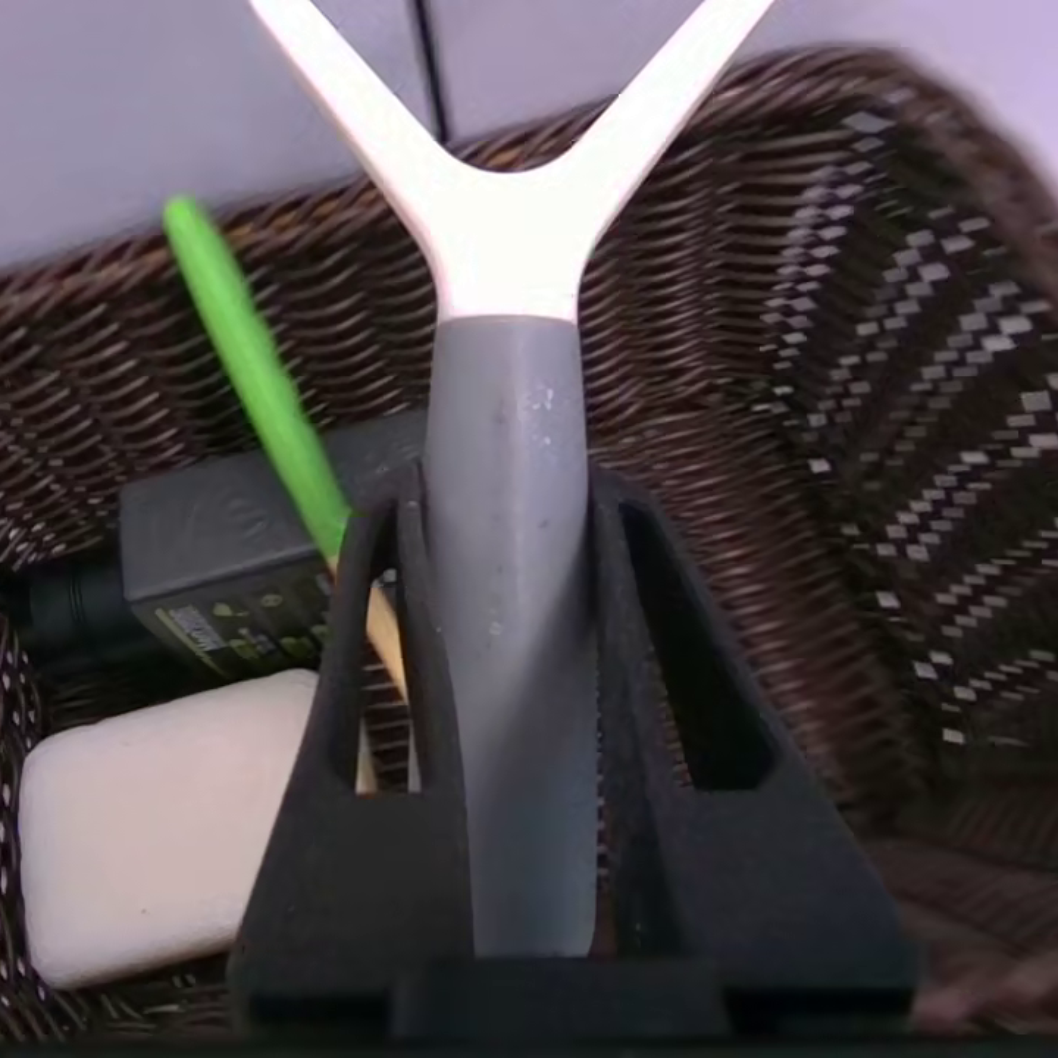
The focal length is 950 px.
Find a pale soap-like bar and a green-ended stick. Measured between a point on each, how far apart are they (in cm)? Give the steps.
Pale soap-like bar: at (153, 823), depth ≈ 24.4 cm
Green-ended stick: at (256, 368), depth ≈ 20.0 cm
Gap in the image plane ≈ 11.5 cm
Depth gap = 24.4 − 20.0 = 4.4 cm
Total distance = √(gap in the image plane² + depth gap²) = √(11.5² + 4.4²) = 12.3 cm
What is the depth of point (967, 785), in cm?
22.5
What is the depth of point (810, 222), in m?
0.238
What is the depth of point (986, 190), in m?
0.196
